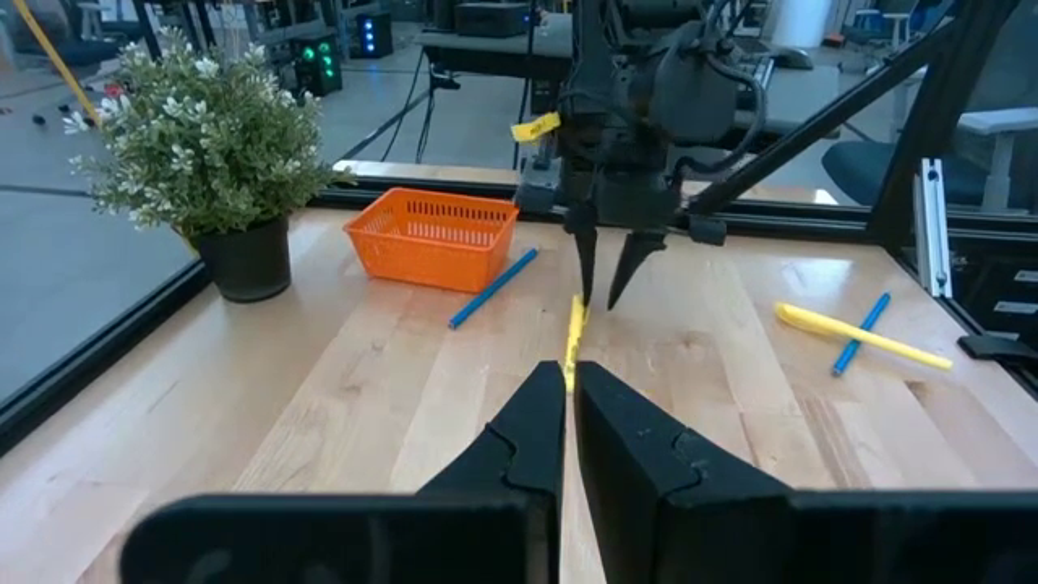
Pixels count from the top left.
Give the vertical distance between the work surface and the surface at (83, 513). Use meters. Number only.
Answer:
0.000
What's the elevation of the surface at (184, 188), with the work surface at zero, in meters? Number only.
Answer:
0.134
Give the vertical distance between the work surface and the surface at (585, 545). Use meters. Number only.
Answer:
0.000
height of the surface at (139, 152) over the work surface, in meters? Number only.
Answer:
0.155
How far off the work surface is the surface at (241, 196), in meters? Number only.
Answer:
0.127
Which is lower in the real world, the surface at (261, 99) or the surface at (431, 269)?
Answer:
surface at (431, 269)
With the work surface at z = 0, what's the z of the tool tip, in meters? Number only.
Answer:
0.204
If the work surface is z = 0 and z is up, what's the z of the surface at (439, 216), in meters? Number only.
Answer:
0.029
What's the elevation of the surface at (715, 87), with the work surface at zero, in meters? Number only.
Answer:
0.209
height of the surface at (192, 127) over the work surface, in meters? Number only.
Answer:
0.173
